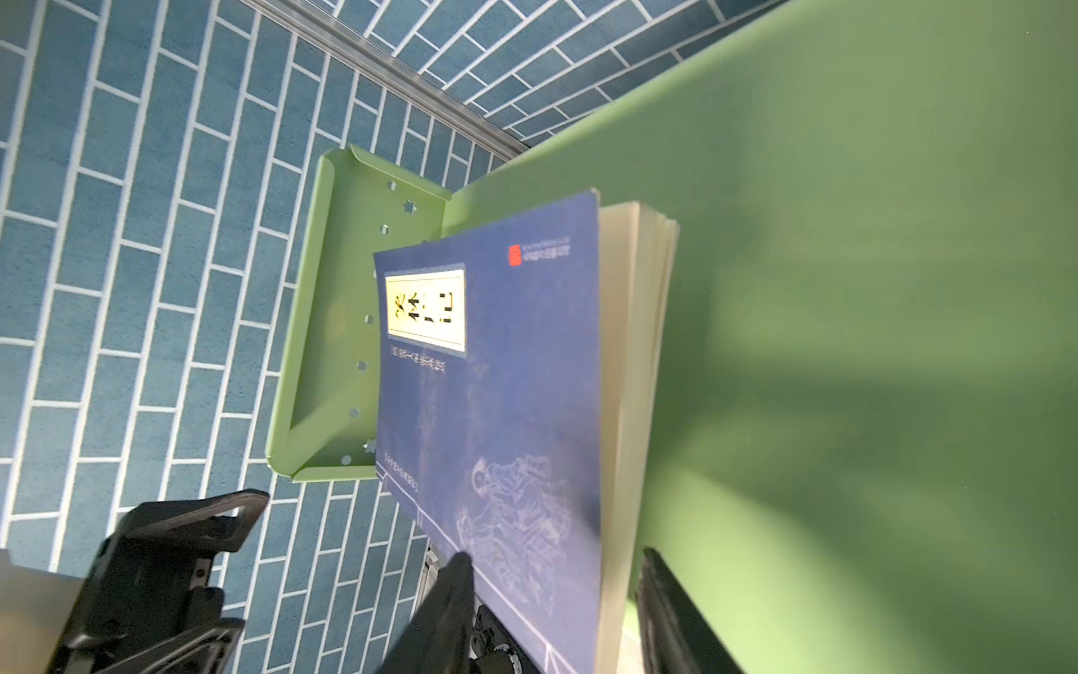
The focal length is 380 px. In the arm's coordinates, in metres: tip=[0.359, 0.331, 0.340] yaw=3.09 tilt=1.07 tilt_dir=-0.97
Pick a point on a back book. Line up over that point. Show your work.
Back book: at (488, 298)
Spot straight below the gripper: (580, 563)
Error right in the picture ≈ -0.025 m
Error up in the picture ≈ 0.077 m
Picture right, in the arm's axes = (cos(yaw), sin(yaw)) = (cos(3.09), sin(3.09)) = (-0.999, 0.052)
Picture up, in the arm's axes = (-sin(yaw), cos(yaw)) = (-0.052, -0.999)
Move = error right · picture right + error up · picture up = -0.025 · (-0.999, 0.052) + 0.077 · (-0.052, -0.999) = (0.021, -0.078) m
Target = tip + move = (0.359, 0.331) + (0.021, -0.078) = (0.380, 0.253) m
Distance to move = √(0.021² + (-0.078)²) = 0.081 m
Lined up already (within 0.02 m)? 0.081 ≥ 0.02, so no
